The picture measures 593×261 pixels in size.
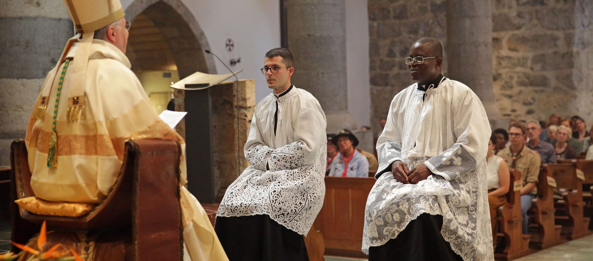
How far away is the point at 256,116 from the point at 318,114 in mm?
477

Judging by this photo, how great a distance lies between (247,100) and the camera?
17.9 ft

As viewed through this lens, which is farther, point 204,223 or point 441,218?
point 441,218

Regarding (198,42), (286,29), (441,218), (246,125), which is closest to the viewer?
(441,218)

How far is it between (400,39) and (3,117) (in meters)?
9.23

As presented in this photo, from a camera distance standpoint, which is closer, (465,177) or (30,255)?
(30,255)

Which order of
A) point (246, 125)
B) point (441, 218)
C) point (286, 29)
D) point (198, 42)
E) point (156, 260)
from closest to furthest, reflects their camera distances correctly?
point (156, 260) < point (441, 218) < point (246, 125) < point (198, 42) < point (286, 29)

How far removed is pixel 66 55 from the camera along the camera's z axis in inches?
93.2

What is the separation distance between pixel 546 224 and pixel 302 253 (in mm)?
3274

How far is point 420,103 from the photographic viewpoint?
12.1ft

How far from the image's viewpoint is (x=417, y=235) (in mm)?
3242

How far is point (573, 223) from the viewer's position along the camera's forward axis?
20.4ft

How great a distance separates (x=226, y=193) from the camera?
369 cm

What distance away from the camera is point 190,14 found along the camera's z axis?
837 cm

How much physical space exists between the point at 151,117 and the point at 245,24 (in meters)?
7.28

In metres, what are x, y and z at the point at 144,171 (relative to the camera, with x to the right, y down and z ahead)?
(-0.53, 0.14, 2.05)

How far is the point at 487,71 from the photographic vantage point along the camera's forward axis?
11.0 metres

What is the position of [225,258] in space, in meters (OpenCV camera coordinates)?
(-0.30, 0.53, 2.48)

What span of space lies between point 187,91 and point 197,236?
3236 millimetres

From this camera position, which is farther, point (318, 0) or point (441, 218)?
point (318, 0)

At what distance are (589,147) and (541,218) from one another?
2.42 meters

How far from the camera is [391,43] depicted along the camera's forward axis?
42.1ft

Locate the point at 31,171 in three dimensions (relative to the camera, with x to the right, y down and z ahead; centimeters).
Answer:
(-110, 17, 247)
